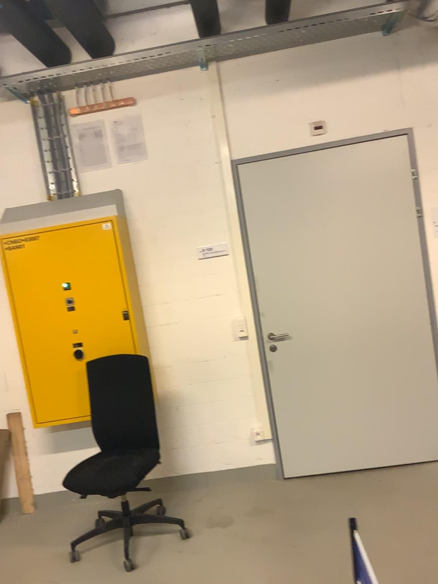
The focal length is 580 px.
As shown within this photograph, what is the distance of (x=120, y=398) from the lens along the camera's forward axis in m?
3.66

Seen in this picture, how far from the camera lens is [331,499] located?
3.66m

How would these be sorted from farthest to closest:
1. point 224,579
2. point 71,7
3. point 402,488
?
point 402,488 > point 71,7 > point 224,579

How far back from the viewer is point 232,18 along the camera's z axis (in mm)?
3875

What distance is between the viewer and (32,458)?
4.19 meters

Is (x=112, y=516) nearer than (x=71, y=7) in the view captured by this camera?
No

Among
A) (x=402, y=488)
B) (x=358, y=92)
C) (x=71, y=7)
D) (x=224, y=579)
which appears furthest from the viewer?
(x=358, y=92)

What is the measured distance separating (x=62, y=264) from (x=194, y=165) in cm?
111

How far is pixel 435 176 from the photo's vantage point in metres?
3.88

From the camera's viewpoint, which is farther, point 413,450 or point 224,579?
point 413,450

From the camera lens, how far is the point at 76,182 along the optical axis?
404 centimetres

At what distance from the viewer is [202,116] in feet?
13.0

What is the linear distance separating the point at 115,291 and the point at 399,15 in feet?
8.06

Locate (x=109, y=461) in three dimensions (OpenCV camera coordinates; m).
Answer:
(-0.65, 1.01, 3.43)

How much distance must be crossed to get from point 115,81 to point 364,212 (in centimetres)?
185

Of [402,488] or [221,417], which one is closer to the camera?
[402,488]

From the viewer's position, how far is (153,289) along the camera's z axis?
406cm

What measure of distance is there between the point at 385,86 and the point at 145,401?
2579mm

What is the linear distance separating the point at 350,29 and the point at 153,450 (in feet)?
9.32

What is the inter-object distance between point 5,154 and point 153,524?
2.68 meters

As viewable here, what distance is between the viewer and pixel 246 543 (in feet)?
10.6

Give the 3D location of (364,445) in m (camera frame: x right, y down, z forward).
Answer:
(1.01, 1.06, 4.04)

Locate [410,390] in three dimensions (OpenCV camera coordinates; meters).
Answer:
(1.31, 0.67, 3.99)
